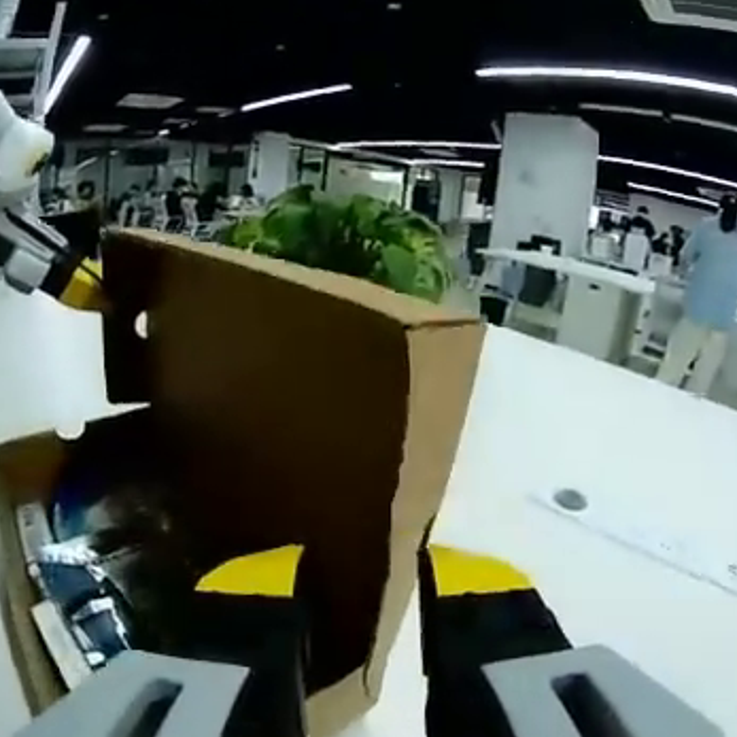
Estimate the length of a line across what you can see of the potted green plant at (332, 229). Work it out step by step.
Actual span ~ 29.9 cm
Endpoints: (266, 211), (448, 261)
Apparent span = sqrt((448 - 266)**2 + (261 - 211)**2) = 189 px
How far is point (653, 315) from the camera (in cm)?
253.9
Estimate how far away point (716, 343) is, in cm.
200.6
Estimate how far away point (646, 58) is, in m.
2.571
